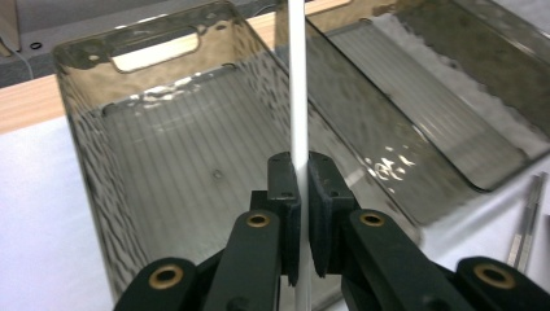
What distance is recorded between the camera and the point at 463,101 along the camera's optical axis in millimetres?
310

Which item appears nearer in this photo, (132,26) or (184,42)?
(132,26)

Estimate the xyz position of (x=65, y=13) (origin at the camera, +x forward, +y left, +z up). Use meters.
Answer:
(1.397, 1.047, 0.713)

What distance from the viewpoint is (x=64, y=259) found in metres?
0.210

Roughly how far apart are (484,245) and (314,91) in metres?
0.202

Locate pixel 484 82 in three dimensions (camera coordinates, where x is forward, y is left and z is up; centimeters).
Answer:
(28.3, -21.2, 7.5)

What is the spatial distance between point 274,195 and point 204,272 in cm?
2.9

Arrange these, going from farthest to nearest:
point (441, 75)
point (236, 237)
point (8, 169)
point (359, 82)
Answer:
point (441, 75), point (8, 169), point (359, 82), point (236, 237)

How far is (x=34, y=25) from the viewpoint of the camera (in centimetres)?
137.4

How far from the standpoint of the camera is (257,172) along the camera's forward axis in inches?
9.93

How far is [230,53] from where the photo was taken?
1.025 feet

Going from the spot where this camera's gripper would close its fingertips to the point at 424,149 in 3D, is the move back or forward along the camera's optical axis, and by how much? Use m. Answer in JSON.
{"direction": "forward", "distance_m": 0.077}

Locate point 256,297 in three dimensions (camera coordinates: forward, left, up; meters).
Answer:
(0.048, 0.003, -0.024)

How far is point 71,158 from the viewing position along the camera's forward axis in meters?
0.256

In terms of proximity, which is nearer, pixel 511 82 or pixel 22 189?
pixel 22 189

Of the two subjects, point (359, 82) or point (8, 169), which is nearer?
point (359, 82)

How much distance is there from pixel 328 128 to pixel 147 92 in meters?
0.206

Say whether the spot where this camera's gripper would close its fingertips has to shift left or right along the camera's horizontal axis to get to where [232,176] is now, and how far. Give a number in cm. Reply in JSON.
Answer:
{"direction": "left", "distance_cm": 4.7}

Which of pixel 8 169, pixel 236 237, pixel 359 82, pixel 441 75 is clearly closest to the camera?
pixel 236 237

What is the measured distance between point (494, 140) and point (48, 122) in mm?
448

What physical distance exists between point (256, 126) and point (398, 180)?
0.455 feet

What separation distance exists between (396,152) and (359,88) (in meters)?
0.058

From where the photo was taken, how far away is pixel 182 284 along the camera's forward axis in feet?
0.176

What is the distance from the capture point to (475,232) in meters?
0.234

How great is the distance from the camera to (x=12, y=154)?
0.256 m

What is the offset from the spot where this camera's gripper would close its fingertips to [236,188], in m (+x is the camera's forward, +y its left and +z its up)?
(0.130, 0.042, -0.021)

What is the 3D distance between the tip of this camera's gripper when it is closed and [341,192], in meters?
0.036
